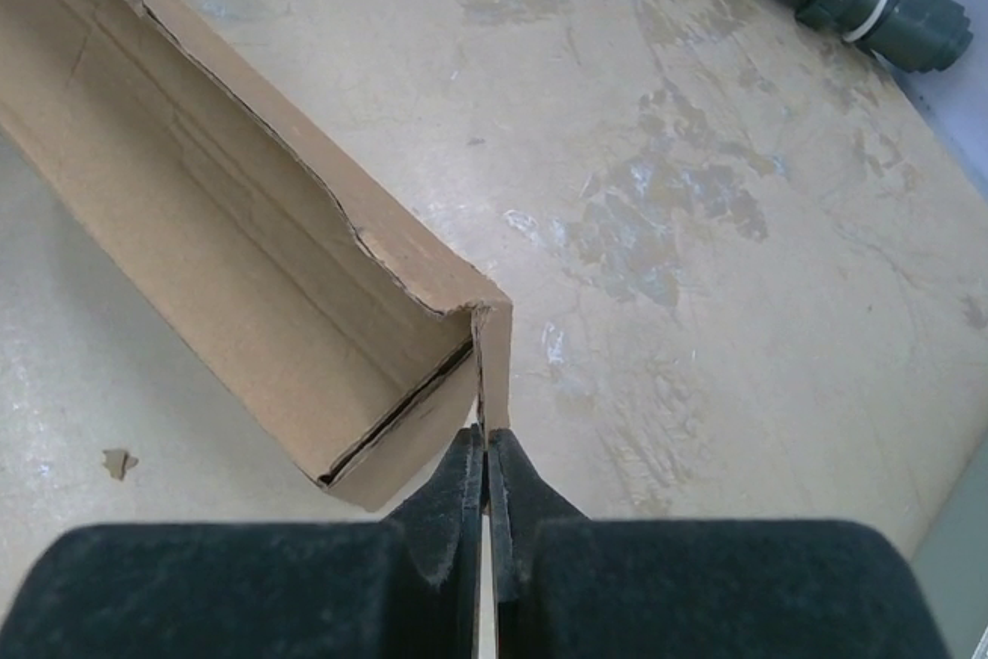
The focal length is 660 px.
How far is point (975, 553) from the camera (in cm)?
29.5
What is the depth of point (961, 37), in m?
0.46
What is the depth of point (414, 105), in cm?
41.7
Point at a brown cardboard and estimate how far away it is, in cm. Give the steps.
Pixel: (339, 318)
Opposite edges: (101, 245), (274, 88)
Size in pixels = sqrt((274 - 101)^2 + (245 - 88)^2) = 234 px
True size ≈ 6.1 cm
Depth = focal length * true size / size in pixels = 660 * 6.1 / 234 = 17.2 cm
